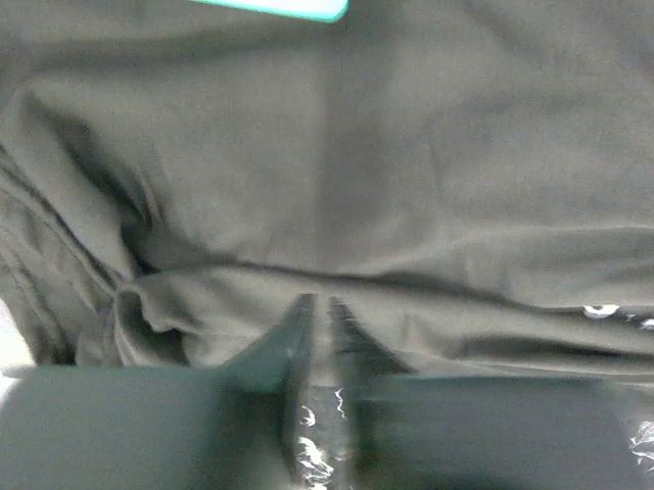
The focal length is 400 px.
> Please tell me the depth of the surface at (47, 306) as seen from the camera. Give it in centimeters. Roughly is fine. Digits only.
20
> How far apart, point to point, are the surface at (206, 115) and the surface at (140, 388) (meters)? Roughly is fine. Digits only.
0.12
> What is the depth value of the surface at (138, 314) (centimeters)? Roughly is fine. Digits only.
15
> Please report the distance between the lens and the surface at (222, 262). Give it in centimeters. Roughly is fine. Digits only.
16
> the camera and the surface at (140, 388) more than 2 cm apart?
Yes
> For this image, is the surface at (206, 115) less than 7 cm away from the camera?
No
